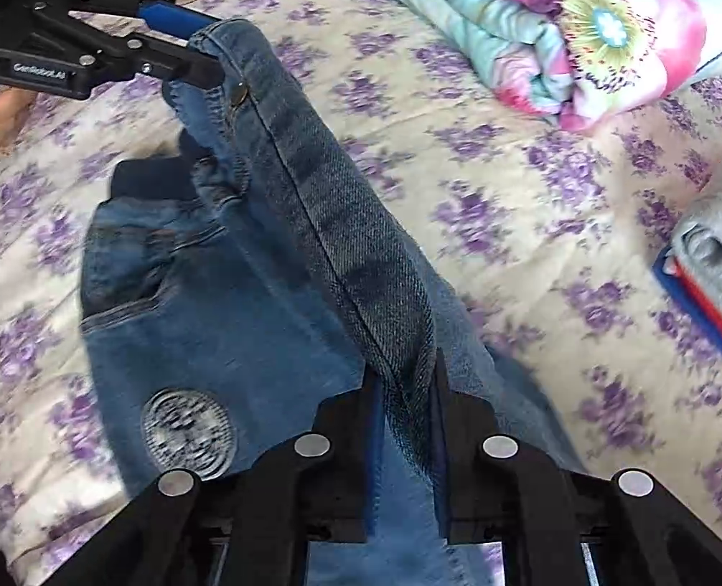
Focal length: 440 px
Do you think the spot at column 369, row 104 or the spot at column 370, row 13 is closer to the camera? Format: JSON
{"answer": "spot at column 369, row 104"}
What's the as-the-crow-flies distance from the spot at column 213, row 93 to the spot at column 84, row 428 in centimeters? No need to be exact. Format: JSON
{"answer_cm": 21}
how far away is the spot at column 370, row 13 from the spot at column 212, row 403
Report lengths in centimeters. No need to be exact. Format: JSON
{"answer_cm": 41}
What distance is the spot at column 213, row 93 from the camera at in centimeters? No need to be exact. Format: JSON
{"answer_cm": 19}
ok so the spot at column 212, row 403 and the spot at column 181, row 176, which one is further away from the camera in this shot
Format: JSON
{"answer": "spot at column 181, row 176"}
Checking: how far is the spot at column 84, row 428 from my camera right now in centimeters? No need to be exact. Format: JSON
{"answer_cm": 23}
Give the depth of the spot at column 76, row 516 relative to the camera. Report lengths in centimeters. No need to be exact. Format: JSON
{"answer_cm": 21}
